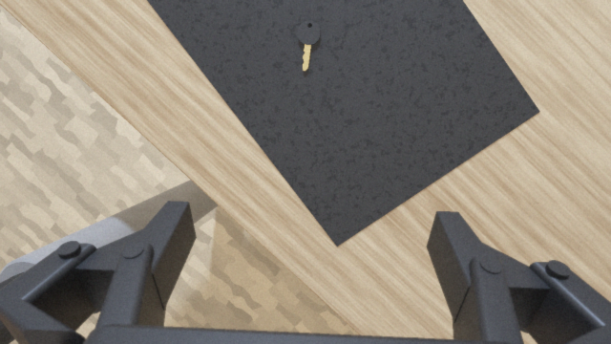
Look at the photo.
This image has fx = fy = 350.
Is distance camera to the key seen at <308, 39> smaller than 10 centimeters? No
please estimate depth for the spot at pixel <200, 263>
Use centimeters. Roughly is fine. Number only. 114
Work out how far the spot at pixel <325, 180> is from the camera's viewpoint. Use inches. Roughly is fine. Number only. 14
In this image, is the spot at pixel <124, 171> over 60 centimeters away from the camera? Yes
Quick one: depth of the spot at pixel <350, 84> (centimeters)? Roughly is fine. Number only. 32
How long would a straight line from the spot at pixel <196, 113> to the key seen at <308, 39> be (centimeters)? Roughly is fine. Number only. 13
